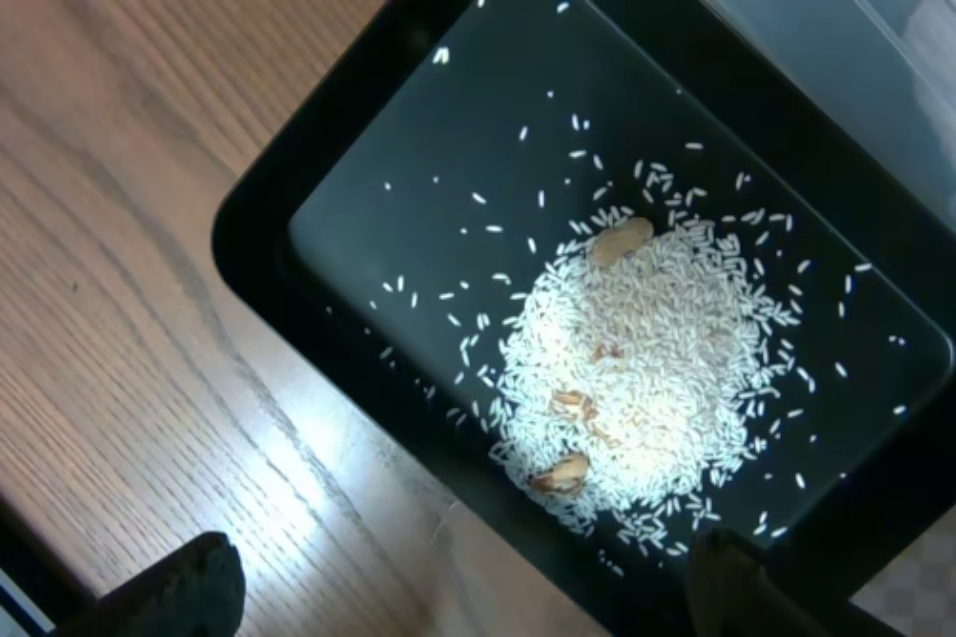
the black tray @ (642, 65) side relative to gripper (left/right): right
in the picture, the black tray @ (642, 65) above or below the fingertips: above
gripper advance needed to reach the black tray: 8 inches
